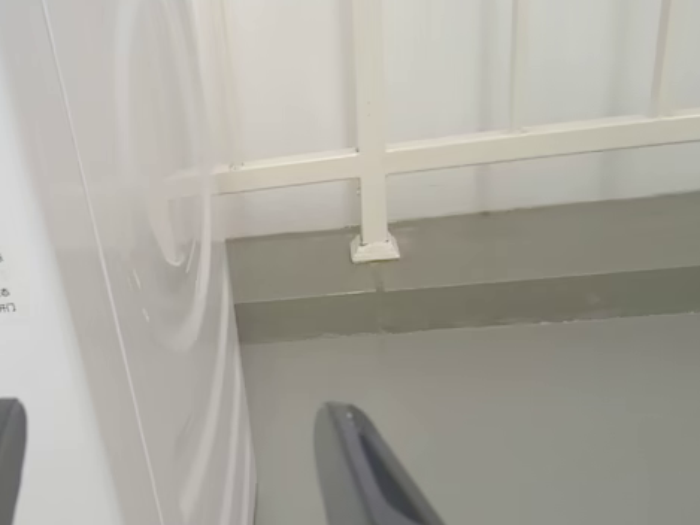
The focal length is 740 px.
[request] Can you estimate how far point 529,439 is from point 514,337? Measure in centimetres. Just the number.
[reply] 20.0
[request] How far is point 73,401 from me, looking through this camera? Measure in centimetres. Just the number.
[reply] 27.0
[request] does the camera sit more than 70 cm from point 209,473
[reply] no
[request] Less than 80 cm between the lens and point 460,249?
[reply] no
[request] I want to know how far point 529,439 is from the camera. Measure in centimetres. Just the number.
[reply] 86.3
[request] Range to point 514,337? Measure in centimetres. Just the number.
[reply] 103.9
